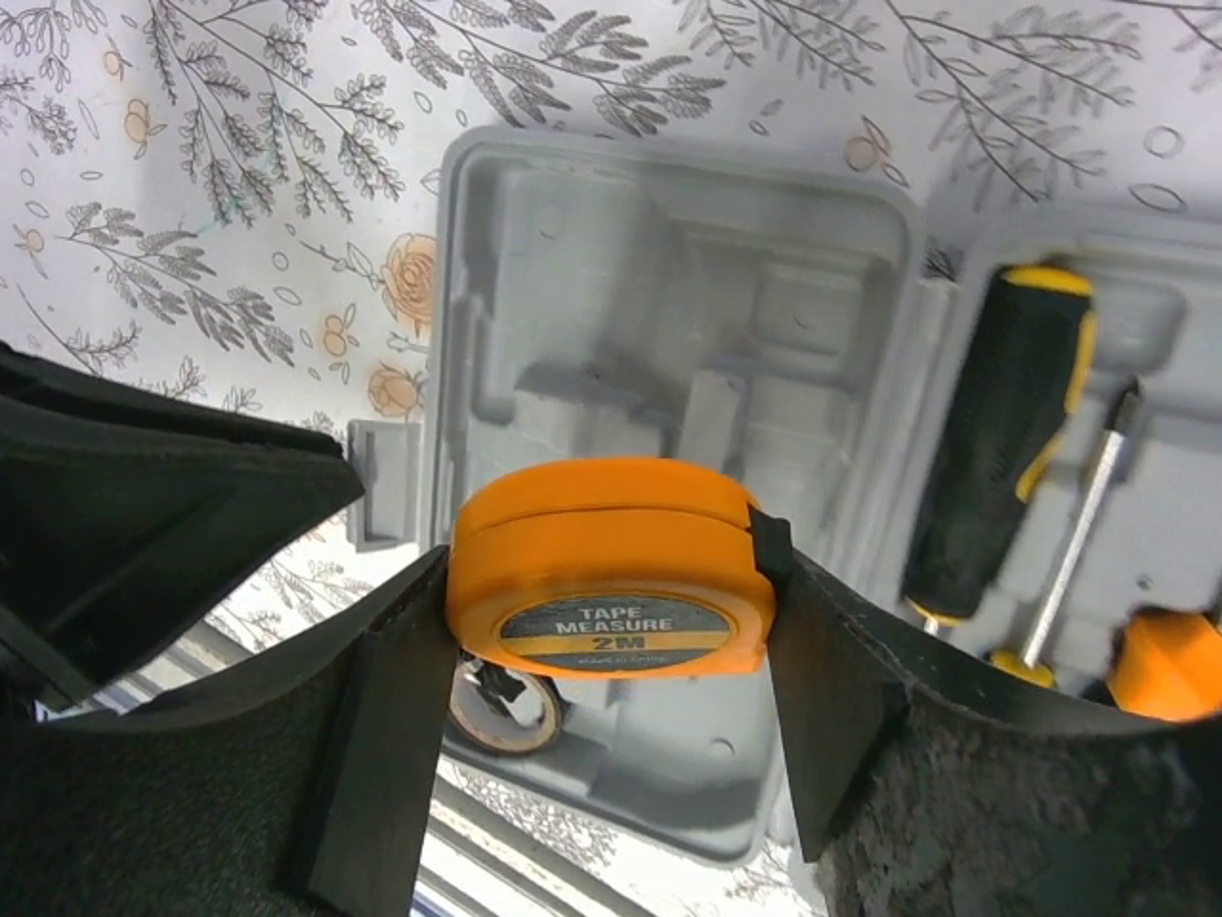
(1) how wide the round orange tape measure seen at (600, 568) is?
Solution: ~5.5 centimetres
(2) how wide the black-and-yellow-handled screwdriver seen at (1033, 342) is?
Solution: ~2.2 centimetres
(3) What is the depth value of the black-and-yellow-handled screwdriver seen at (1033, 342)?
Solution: ~15.3 centimetres
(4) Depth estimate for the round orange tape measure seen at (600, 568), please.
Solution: ~11.1 centimetres
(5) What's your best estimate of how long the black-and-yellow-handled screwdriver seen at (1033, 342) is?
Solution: ~8.5 centimetres
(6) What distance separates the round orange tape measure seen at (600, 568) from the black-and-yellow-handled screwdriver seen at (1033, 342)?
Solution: ~10.5 centimetres
